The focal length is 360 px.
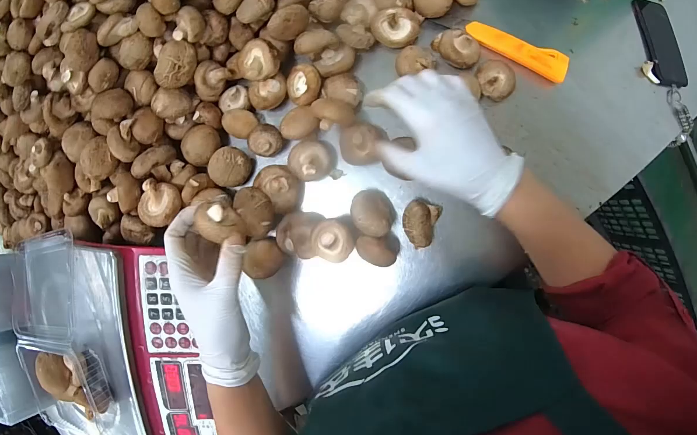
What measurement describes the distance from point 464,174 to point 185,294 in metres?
0.25

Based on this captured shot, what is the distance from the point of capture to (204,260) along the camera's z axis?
31.4cm

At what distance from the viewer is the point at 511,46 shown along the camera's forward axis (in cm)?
34.4

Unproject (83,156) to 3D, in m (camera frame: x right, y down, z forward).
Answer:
(-0.312, -0.074, 0.333)

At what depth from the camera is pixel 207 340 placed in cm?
27.9

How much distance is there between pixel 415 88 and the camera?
0.29m

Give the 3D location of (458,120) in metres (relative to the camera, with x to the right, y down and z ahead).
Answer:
(0.088, -0.078, 0.273)

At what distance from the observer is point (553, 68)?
336 mm

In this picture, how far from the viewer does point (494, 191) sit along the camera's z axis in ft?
0.89

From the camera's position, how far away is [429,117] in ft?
0.91

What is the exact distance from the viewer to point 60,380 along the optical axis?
282 millimetres

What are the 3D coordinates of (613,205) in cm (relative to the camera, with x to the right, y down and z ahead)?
(65.7, -3.4, 71.5)

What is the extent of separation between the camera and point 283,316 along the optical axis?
0.49 metres
